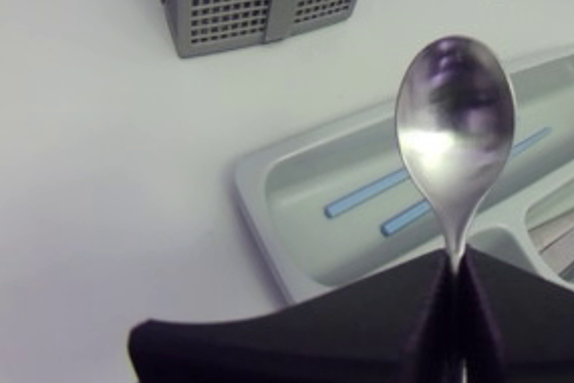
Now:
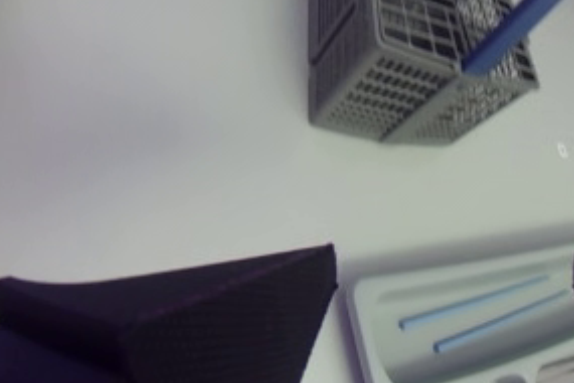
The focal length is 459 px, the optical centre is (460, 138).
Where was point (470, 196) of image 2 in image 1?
[385, 53]
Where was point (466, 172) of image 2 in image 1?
[374, 31]
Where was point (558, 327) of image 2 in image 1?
[551, 170]
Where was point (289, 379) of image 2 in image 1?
on the gripper
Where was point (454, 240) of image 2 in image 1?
[376, 102]
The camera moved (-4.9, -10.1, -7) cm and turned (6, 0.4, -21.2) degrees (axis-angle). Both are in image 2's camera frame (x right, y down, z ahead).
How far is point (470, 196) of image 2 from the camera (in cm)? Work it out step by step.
Same point in image 1: (385, 53)
Lens distortion: small
Corrected for the turn = (385, 53) rotated by (-6, -0.4, 21.2) degrees = (410, 79)
Disparity in y = 79 − 196 = -117 px
Pixels from centre = 79 − 138 = -59 px
Depth = (focal length × move down − pixels from centre × move ahead) / disparity = (459 × (-10.1) − (-59) × (-7)) / (-117) = (-4635.9 − 413) / (-117) = -5048.9 / (-117) = 43.2 cm
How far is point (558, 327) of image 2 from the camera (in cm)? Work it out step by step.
Same point in image 1: (551, 170)
Lens distortion: too large to triangulate
Depth ≈ 41.6 cm
